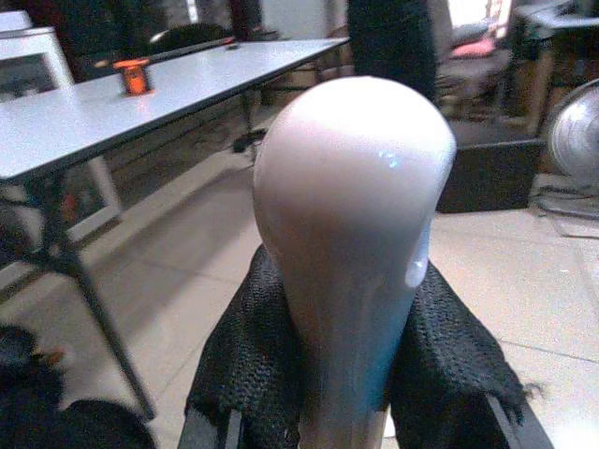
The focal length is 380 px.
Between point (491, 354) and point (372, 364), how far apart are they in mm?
19

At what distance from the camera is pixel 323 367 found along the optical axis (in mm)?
64

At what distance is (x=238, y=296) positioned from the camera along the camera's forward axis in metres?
0.069

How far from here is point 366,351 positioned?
6.0cm

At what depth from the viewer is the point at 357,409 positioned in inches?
2.81

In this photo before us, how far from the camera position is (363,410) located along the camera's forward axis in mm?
72

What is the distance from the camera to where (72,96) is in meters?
1.020

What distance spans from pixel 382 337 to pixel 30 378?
107.2cm

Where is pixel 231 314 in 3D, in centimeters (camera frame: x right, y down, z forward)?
(-1.2, 1.6, 6.6)

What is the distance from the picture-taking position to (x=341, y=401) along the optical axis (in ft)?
0.228

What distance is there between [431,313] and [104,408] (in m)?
0.975

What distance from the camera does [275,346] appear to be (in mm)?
61

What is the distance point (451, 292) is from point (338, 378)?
26 mm

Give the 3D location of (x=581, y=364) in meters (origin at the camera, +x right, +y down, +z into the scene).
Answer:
(0.673, 0.335, 0.915)

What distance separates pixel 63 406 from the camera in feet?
3.075

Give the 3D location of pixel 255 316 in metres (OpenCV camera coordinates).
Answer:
(-0.008, 0.015, 0.063)

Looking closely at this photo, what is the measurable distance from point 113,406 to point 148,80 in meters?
0.777
